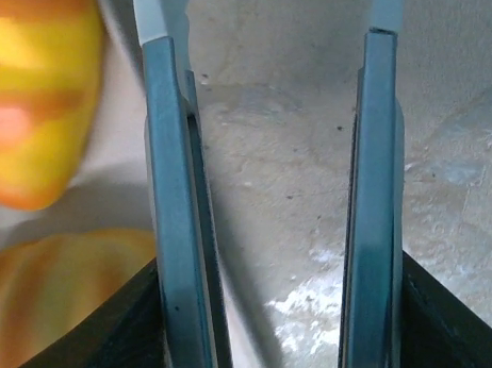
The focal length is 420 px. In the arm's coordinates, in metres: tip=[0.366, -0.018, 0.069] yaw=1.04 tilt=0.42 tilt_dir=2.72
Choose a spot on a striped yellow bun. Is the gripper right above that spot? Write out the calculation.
Striped yellow bun: pixel (10, 36)
Going straight down, the gripper lands at: (290, 206)
Offset right in the picture ≈ -0.077 m
Offset up in the picture ≈ 0.059 m
Picture right, in the arm's axes = (cos(yaw), sin(yaw)) = (cos(1.04), sin(1.04)) = (0.506, 0.862)
Picture up, in the arm's axes = (-sin(yaw), cos(yaw)) = (-0.862, 0.506)
Move = offset right × picture right + offset up × picture up = -0.077 × (0.506, 0.862) + 0.059 × (-0.862, 0.506) = (-0.090, -0.037) m
Target = tip + move = (0.366, -0.018) + (-0.090, -0.037) = (0.276, -0.055) m
Distance to move = √((-0.090)² + (-0.037)²) = 0.097 m
Lined up (within 0.02 m)? 0.097 ≥ 0.02, so no
